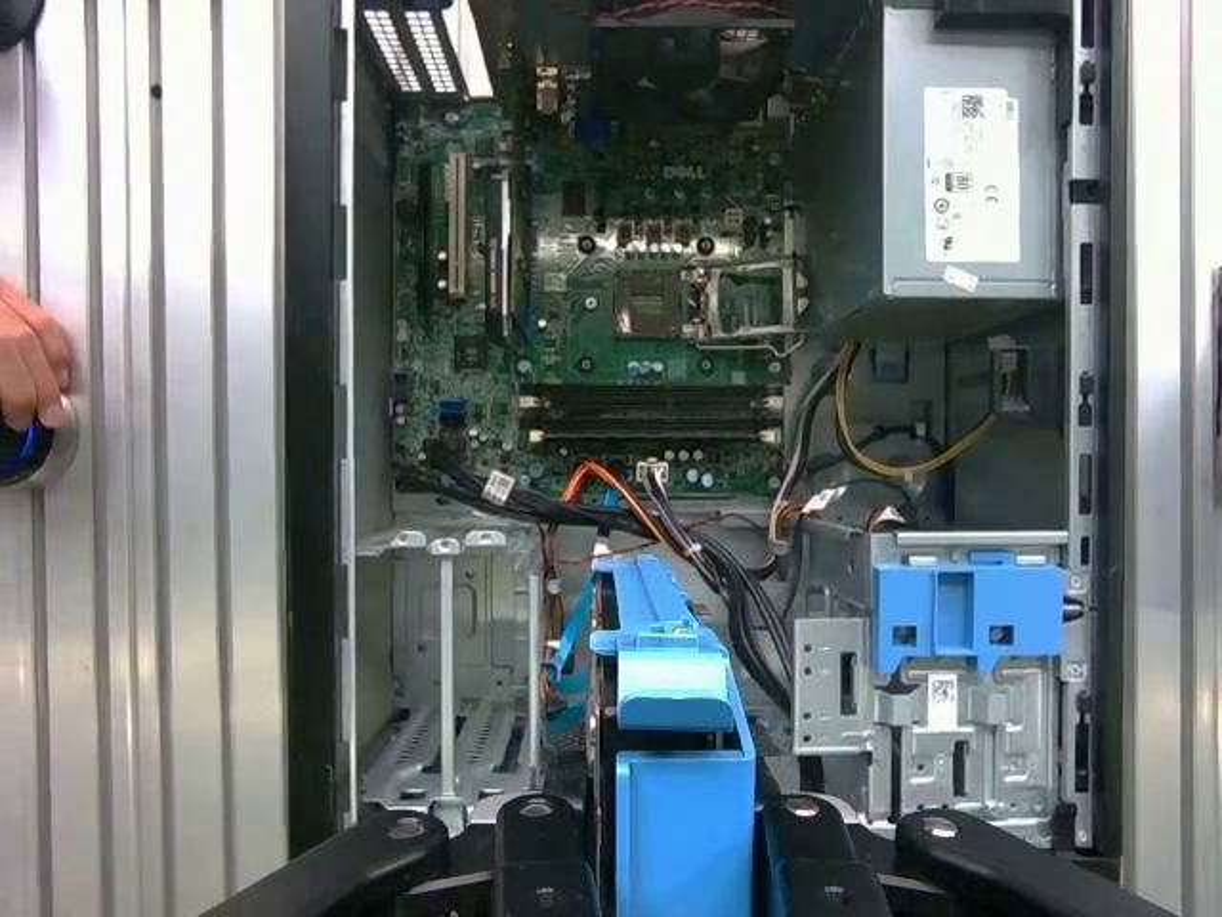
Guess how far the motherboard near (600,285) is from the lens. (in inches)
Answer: I'd say 18.7in.
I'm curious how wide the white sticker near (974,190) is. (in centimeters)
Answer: Something like 4.2cm.
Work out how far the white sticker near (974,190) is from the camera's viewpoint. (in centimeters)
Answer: Close to 33.6cm.
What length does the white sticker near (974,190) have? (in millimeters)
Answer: Roughly 78mm at its longest.
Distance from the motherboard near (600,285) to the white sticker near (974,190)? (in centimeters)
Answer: They're about 21.8cm apart.
